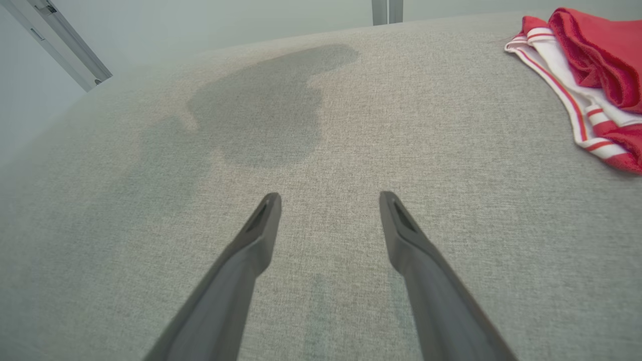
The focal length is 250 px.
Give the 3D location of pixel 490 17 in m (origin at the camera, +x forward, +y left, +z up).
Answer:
(0.307, -0.218, 0.208)

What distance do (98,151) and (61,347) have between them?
213 mm

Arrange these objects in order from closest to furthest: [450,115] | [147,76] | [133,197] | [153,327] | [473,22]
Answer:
[153,327]
[450,115]
[133,197]
[473,22]
[147,76]

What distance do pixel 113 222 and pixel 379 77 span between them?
0.291 m

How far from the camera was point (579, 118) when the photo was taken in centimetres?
17.5

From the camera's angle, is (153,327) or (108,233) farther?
(108,233)

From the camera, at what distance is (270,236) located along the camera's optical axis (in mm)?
88

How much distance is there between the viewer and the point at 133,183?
0.797ft

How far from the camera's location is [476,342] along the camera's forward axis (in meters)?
0.054

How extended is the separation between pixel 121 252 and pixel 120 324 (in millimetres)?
56

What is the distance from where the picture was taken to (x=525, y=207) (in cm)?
15.0

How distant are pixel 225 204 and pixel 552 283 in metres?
0.217

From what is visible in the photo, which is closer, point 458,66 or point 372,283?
point 372,283

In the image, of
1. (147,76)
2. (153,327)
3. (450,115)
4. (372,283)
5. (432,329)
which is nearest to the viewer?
(432,329)

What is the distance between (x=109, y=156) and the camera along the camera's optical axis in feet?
0.926

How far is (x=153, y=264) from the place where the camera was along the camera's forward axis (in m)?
0.189

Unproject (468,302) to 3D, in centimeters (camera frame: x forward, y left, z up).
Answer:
(6.2, -3.7, -3.1)

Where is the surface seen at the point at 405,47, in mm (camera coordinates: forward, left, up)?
(287, -99, 155)

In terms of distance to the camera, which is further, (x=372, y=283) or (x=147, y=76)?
(x=147, y=76)

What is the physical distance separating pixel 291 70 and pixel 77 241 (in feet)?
0.926

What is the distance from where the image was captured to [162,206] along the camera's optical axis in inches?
8.50

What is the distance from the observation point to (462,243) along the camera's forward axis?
0.482 ft

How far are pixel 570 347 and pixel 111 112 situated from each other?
527 millimetres
